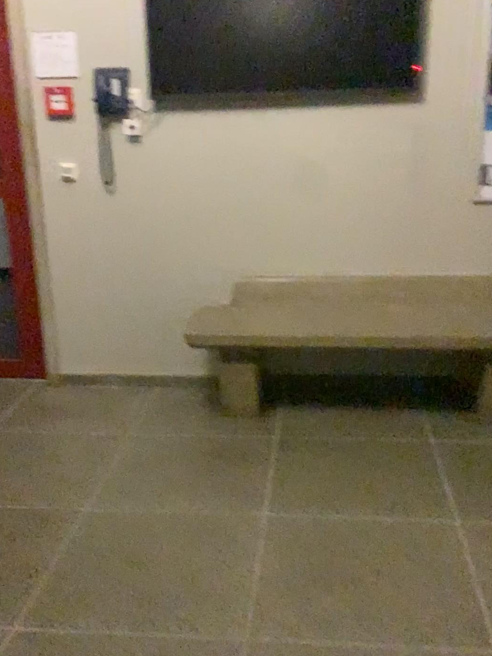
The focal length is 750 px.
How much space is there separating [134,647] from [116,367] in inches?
85.2

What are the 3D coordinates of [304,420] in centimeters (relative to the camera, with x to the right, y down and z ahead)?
(28, 44, 359)

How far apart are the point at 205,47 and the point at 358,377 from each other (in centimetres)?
175

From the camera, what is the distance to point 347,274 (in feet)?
12.5

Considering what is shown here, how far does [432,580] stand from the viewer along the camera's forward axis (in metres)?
2.36

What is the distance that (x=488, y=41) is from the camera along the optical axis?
3.43m

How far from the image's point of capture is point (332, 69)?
3.48 metres

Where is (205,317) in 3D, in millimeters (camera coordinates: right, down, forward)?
(-197, -50, 3665)

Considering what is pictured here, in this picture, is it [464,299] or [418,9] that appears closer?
[418,9]

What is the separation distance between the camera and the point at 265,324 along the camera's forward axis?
351 centimetres

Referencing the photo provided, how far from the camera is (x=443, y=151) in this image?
142 inches

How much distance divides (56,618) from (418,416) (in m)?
1.99

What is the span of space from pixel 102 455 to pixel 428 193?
6.49ft

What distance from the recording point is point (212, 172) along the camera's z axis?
3.75 m

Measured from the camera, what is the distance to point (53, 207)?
3886 millimetres

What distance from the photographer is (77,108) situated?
3.73 metres

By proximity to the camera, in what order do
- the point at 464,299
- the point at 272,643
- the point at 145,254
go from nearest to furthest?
the point at 272,643 < the point at 464,299 < the point at 145,254

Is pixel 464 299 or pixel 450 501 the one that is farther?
pixel 464 299

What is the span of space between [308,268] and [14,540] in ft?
6.45

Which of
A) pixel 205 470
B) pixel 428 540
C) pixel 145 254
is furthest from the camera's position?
pixel 145 254

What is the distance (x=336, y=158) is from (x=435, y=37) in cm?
69

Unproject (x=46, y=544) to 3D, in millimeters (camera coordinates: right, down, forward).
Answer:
(-695, 753, 2595)

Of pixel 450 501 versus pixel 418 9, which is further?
pixel 418 9
